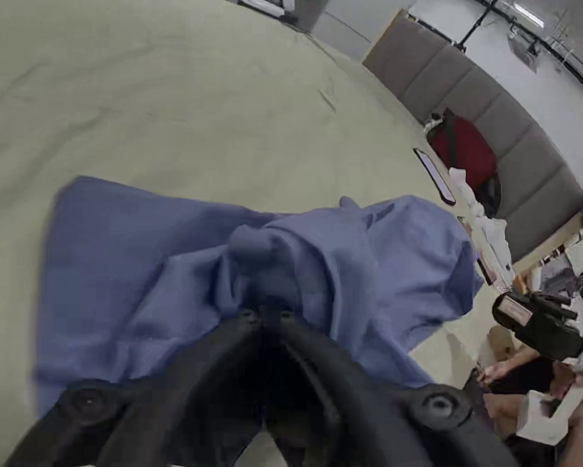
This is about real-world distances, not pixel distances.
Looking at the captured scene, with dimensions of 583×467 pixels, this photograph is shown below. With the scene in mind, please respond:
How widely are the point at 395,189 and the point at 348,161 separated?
100mm

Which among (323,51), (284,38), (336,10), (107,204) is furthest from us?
(336,10)

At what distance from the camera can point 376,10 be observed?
2.15 m

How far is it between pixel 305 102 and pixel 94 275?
1.211 ft

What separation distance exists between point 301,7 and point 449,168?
327.9 centimetres

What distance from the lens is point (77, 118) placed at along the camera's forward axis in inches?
5.20

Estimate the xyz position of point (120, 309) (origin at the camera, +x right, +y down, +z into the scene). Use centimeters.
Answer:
(-8.0, 4.0, 10.1)

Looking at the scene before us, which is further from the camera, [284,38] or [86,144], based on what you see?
[284,38]

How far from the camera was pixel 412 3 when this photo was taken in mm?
2056

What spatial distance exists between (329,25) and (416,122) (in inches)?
98.03

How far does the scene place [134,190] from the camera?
13.2 cm

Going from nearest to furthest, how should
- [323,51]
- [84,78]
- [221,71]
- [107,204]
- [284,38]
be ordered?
[107,204] < [84,78] < [221,71] < [284,38] < [323,51]

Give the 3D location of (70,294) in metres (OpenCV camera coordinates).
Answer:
(-0.104, 0.035, 0.090)

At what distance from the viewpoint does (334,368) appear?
0.07m

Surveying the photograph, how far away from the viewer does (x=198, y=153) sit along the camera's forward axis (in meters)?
0.19

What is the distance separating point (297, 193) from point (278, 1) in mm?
3187

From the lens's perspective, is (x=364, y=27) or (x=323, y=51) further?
(x=364, y=27)

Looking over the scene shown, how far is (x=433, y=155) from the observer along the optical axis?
665mm

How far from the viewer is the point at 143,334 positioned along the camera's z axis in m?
0.10

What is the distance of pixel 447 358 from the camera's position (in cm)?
23.2

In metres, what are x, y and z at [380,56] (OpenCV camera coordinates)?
(0.445, -0.802, 0.947)

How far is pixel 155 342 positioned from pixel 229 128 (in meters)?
0.20

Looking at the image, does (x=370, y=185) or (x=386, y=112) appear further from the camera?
(x=386, y=112)
